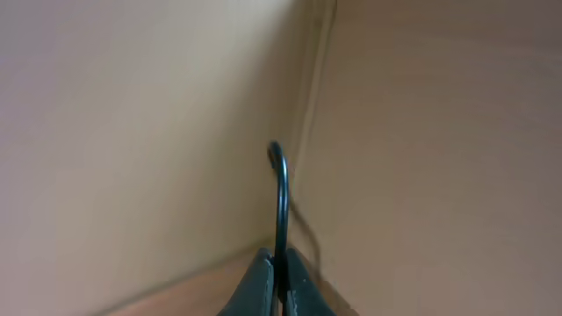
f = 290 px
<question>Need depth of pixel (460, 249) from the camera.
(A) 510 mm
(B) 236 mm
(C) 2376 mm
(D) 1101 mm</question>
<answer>A</answer>
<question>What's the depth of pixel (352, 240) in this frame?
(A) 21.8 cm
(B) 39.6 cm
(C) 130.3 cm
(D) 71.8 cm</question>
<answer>D</answer>
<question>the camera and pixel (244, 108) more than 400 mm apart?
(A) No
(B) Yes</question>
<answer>B</answer>
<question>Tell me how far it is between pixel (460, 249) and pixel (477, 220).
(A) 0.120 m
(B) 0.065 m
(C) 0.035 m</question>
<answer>B</answer>
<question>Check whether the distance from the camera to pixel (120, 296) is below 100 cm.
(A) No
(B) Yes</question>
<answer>B</answer>
